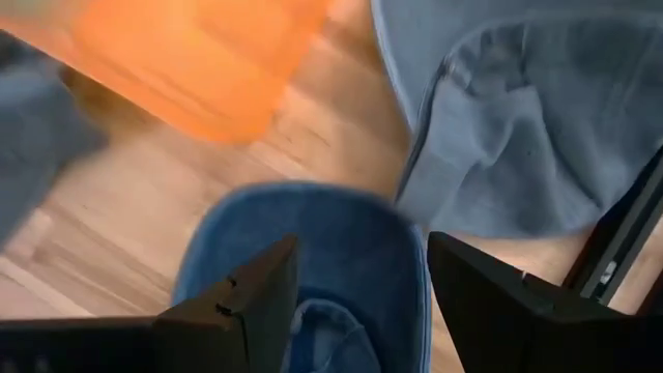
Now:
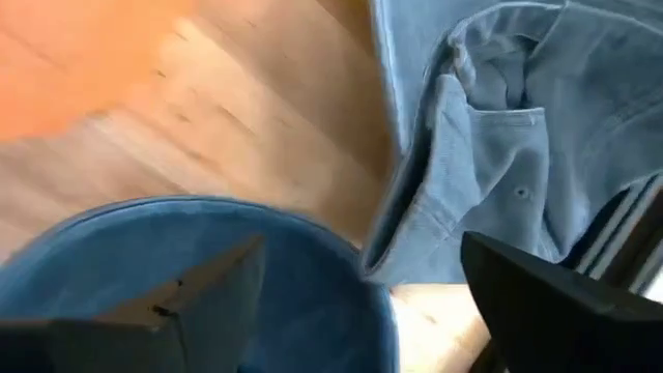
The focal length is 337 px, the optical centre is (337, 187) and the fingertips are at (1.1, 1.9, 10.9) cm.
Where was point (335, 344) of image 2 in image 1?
[386, 272]
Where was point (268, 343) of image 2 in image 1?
[344, 275]
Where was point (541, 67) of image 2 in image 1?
[533, 63]
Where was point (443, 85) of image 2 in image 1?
[438, 86]
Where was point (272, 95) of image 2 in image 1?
[337, 119]
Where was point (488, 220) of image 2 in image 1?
[511, 180]
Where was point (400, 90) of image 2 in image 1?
[408, 94]
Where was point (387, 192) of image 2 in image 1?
[404, 160]
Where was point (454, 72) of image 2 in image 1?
[449, 77]
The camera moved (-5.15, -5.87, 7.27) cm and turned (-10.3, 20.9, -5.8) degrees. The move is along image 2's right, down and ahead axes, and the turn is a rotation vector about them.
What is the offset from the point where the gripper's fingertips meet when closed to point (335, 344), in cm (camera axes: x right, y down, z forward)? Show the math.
Match in image 1: (386, 272)
Lens distortion: small
Without the rotation = (386, 272) rotated by (10.3, -20.9, 5.8) degrees = (256, 208)
Shift in y = 208 − 344 = -136 px
Pixels from centre = 208 − 187 = 21 px
Depth = (focal length × move down − pixels from centre × move ahead) ÷ shift = (337 × (-5.87) − 21 × 7.27) ÷ (-136) = (-1978.19 − 152.67) ÷ (-136) = -2130.86 ÷ (-136) = 15.7 cm
Right of the camera = (x − centre x) × depth ÷ focal length = (335 − 337) × 15.7 ÷ 337 = -0.1 cm
Down from the camera = (y − centre y) × depth ÷ focal length = (344 − 187) × 15.7 ÷ 337 = 7.3 cm
From the fingertips = (right, down, depth) − fingertips = (-0.1, 7.3, 15.7) − (1.1, 1.9, 10.9) = (-1.2, 5.4, 4.8) cm
Between the fingers? no
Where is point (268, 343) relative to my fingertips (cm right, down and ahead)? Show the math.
Match in image 1: (344, 275)
Lens distortion: small
Without the rotation = (344, 275) rotated by (10.3, -20.9, 5.8) degrees = (212, 209)
Shift in y = 209 − 343 = -134 px
Pixels from centre = 209 − 187 = 22 px
Depth = (focal length × move down − pixels from centre × move ahead) ÷ shift = (337 × (-5.87) − 22 × 7.27) ÷ (-134) = (-1978.19 − 159.94) ÷ (-134) = -2138.13 ÷ (-134) = 16.0 cm
Right of the camera = (x − centre x) × depth ÷ focal length = (268 − 337) × 16.0 ÷ 337 = -3.3 cm
Down from the camera = (y − centre y) × depth ÷ focal length = (343 − 187) × 16.0 ÷ 337 = 7.4 cm
From the fingertips = (right, down, depth) − fingertips = (-3.3, 7.4, 16.0) − (1.1, 1.9, 10.9) = (-4.4, 5.5, 5.1) cm
Between the fingers? no
